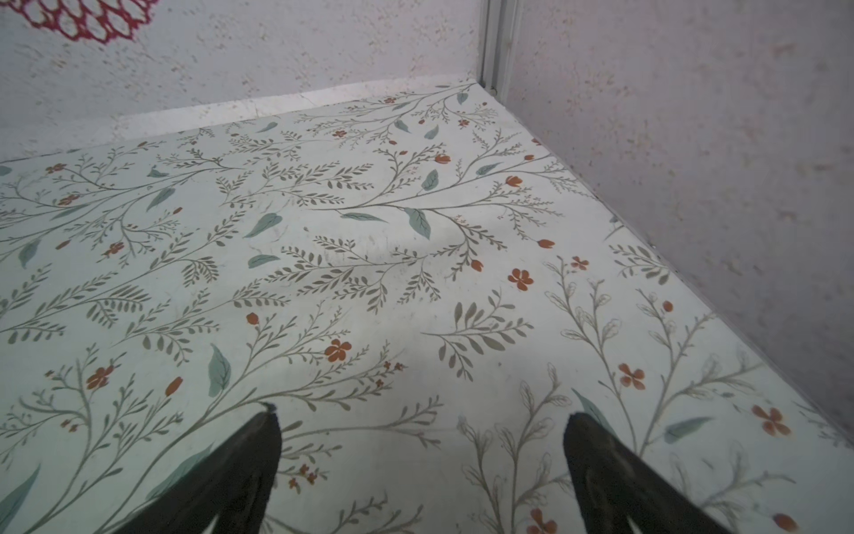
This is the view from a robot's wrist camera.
L/R offset to the sheet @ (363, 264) from the tips in cm? -> left 4.3 centimetres
how far ahead along the gripper direction is the sheet
(Unit: cm) -> 13.4 centimetres
